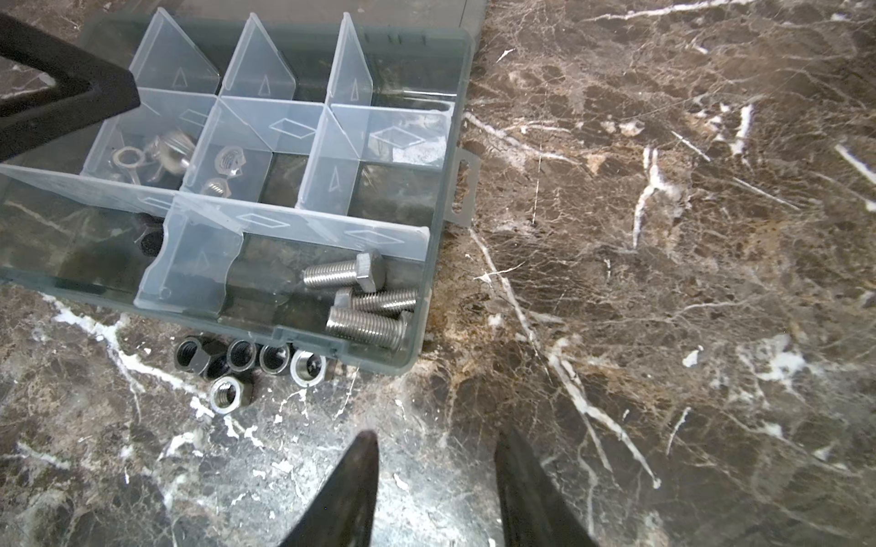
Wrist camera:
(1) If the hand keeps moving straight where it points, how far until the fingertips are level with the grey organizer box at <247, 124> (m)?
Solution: 0.171 m
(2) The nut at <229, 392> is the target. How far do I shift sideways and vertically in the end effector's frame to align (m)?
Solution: 0.135 m left, 0.071 m down
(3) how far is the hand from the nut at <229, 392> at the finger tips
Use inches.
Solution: 6.9 in
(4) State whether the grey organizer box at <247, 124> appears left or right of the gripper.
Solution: left
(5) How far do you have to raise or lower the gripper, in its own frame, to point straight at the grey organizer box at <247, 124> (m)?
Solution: 0.076 m up
